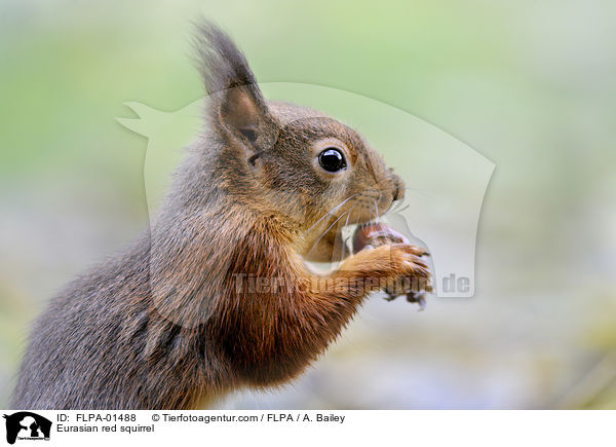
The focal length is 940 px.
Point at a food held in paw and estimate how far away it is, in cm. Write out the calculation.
Location: (401, 284)
Edge pixels: (366, 224), (425, 304)
Apparent span = √((425 − 366)² + (304 − 224)²) = 99 px
Physical span ≈ 3.1 cm
Distance = focal length × physical span / apparent span = 940 × 3.1 / 99 = 29.4 cm
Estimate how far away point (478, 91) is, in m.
0.38
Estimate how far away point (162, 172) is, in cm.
27.9
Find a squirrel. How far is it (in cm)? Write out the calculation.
Location: (212, 253)
Edge pixels: (14, 407), (356, 133)
Apparent span = √((356 − 14)² + (407 − 133)²) = 438 px
Physical span ≈ 12.9 cm
Distance = focal length × physical span / apparent span = 940 × 12.9 / 438 = 27.7 cm
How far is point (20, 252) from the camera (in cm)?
35.9
